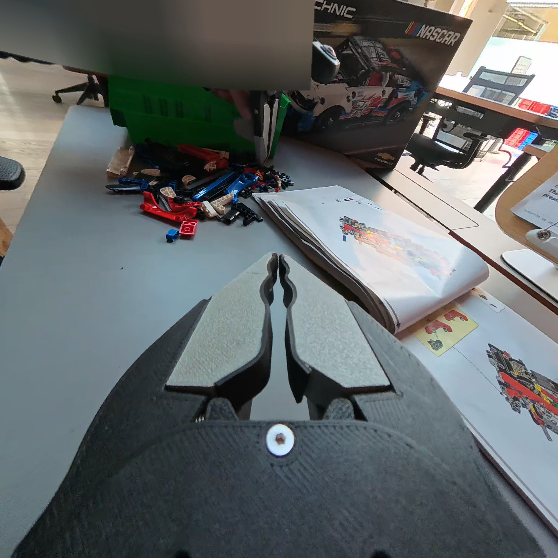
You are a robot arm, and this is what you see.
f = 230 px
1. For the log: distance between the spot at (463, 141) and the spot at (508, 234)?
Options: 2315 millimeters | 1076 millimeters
2315 millimeters
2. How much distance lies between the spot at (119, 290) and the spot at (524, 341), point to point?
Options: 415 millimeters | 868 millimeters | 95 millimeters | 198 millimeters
415 millimeters
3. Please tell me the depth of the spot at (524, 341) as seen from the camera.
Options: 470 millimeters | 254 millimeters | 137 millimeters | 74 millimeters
254 millimeters
